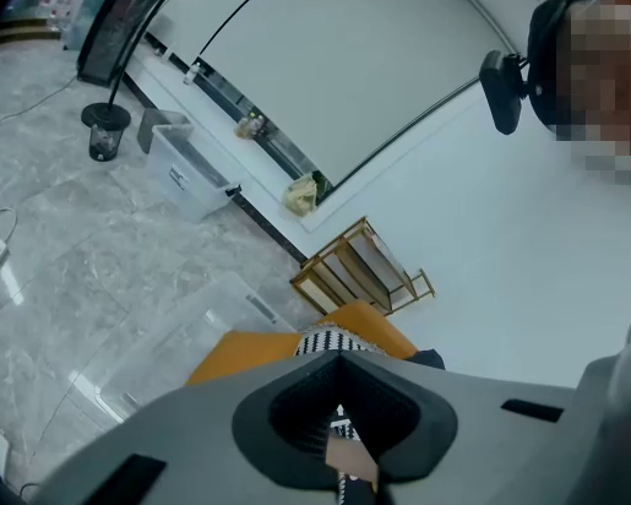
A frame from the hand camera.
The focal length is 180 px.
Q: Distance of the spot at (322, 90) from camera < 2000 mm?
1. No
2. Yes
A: 2.
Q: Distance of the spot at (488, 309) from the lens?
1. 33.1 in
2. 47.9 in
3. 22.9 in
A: 1.
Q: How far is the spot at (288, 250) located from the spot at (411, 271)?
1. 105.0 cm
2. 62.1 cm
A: 1.
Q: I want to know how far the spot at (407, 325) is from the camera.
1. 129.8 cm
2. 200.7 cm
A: 1.
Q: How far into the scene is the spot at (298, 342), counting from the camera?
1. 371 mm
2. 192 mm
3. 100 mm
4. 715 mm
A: 4.
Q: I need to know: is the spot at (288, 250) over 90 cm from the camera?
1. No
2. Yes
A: 2.
